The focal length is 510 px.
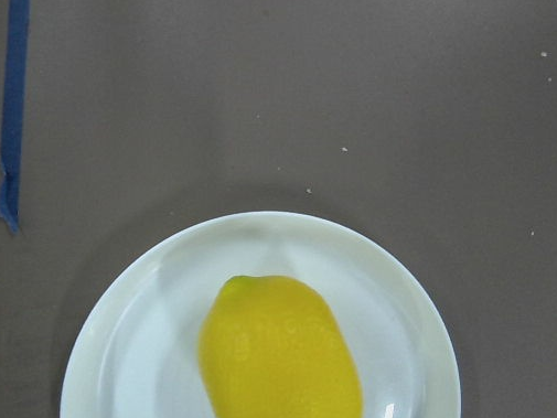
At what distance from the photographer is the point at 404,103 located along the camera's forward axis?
0.26 m

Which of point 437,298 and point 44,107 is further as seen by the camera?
point 437,298

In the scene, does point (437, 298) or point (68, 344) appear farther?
point (437, 298)

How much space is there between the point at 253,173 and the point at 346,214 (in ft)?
0.17

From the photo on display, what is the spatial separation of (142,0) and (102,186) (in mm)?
94

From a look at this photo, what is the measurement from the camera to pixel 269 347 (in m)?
0.20

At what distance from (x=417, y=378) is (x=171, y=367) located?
0.12 meters

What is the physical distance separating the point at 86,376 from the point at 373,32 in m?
0.22

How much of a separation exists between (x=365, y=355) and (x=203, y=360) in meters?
0.09

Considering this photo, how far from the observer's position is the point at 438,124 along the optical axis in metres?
0.27

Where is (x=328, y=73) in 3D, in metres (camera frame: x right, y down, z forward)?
(0.025, -0.068, 0.258)

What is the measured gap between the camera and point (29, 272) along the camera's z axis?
9.59 inches

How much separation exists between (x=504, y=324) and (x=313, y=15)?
0.610 feet

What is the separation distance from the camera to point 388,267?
246mm

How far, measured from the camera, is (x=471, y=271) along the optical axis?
0.27 m

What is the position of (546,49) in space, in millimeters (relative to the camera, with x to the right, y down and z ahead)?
(140, -84, 272)

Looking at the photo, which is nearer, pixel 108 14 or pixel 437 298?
pixel 108 14

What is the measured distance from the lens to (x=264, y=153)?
0.838ft

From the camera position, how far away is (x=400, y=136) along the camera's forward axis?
0.26m

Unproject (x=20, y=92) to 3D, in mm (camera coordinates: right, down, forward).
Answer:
(-125, -57, 241)

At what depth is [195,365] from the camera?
250 mm
